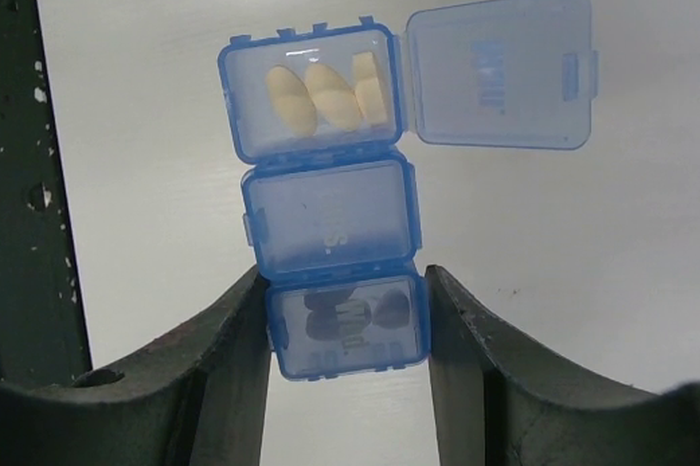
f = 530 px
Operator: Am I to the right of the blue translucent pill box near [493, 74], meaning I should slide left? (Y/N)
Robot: N
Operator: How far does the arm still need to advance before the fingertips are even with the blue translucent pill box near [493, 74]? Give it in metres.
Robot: 0.023 metres.
